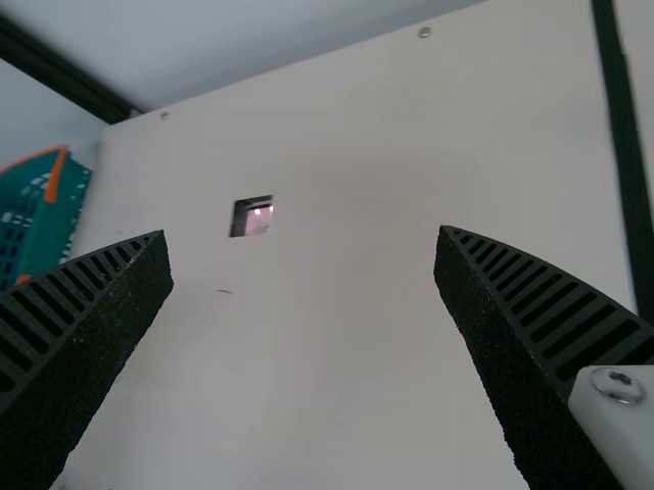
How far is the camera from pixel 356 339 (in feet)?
1.290

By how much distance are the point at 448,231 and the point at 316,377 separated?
0.322 meters

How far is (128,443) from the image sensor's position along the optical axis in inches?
19.26

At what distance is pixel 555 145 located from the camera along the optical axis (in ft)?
1.176

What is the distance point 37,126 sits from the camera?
877 millimetres

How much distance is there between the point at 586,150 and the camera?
0.345 meters

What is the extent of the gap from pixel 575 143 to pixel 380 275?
0.694 feet

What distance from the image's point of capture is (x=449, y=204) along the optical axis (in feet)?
1.278

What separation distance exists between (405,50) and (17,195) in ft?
2.717

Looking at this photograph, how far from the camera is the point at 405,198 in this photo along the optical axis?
41.3cm

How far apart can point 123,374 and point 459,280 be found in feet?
1.803

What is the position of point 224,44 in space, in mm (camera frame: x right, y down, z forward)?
(-156, -301, 598)

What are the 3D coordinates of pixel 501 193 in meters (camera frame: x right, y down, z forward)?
(0.160, -0.047, 0.369)

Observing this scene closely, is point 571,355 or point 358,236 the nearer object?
point 571,355

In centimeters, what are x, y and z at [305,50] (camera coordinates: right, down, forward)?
(-3.4, -28.5, 58.6)

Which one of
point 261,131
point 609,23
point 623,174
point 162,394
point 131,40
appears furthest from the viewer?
point 131,40

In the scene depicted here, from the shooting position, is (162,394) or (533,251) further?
(162,394)

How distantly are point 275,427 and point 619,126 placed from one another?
16.62 inches

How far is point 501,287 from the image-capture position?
8.9 centimetres

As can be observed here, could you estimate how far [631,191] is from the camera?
0.321 m

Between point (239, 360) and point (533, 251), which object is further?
point (239, 360)

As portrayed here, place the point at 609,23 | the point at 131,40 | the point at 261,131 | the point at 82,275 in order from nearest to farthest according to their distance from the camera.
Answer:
the point at 82,275 → the point at 609,23 → the point at 261,131 → the point at 131,40

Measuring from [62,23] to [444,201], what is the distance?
0.615 meters
